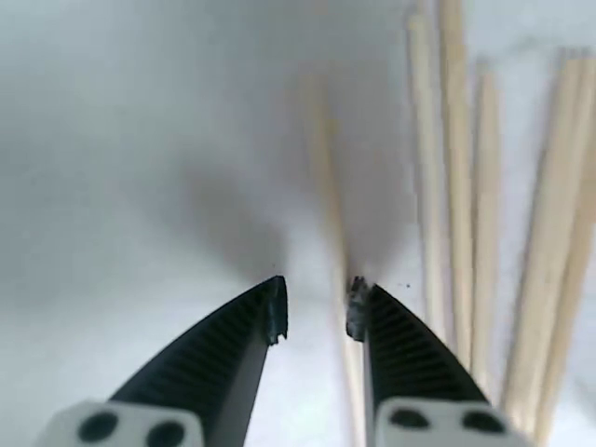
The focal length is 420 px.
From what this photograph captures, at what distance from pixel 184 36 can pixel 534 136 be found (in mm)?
114

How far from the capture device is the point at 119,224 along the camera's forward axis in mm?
142

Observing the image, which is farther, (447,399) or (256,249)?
(256,249)

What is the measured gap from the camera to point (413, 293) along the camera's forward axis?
155 millimetres

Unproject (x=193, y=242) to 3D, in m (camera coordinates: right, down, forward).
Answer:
(-0.039, 0.006, 0.145)

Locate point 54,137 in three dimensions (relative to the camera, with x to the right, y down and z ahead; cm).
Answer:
(-7.9, -2.7, 13.1)

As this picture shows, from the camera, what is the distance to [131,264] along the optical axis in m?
0.147

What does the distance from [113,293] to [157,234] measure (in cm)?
2.8

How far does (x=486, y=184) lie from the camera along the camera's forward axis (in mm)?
141

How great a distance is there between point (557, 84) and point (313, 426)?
15.3 cm

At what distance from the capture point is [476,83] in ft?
0.430

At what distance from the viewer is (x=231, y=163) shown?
0.452ft

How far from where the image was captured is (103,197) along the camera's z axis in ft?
0.456

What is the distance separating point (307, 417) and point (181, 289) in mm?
75

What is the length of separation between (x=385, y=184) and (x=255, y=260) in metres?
0.052

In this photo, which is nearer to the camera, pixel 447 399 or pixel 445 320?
pixel 447 399

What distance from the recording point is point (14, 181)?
0.442 ft

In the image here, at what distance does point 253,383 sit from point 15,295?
97 mm

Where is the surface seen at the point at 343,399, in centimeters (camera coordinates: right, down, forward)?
(1.4, 7.0, 16.8)

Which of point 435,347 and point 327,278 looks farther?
point 327,278

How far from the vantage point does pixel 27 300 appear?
0.488ft
